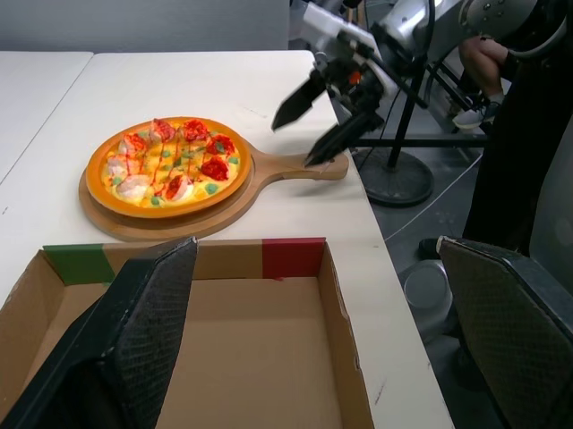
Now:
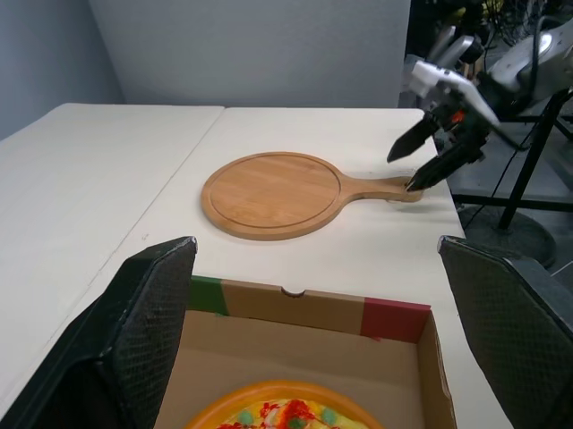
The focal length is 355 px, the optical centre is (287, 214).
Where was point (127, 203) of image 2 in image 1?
out of view
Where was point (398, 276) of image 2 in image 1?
[296, 216]
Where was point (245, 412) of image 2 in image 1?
hidden
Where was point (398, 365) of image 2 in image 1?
[302, 299]
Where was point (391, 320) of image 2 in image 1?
[290, 258]
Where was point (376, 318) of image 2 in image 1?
[276, 258]
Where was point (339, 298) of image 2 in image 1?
[236, 244]
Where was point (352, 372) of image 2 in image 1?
[258, 314]
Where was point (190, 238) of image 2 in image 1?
on the gripper
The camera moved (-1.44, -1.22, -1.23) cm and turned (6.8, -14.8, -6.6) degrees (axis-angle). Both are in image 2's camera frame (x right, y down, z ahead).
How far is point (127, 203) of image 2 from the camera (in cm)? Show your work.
Match in image 1: out of view, so can't triangulate
Estimated depth ≈ 47.8 cm
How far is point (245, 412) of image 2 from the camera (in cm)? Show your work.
Match in image 1: hidden, so can't triangulate
Estimated depth ≈ 24.9 cm
